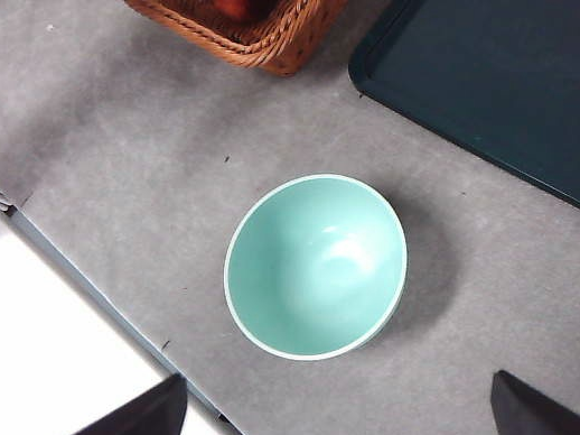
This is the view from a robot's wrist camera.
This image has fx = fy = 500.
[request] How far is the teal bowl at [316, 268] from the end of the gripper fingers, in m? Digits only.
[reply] 0.245
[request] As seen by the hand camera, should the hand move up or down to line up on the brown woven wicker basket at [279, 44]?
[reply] up
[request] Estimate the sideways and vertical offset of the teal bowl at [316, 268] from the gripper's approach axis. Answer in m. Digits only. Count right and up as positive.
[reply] (-0.017, -0.061)
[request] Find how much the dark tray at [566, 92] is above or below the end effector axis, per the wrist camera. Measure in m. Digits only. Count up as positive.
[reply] +0.058
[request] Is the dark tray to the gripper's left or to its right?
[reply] right
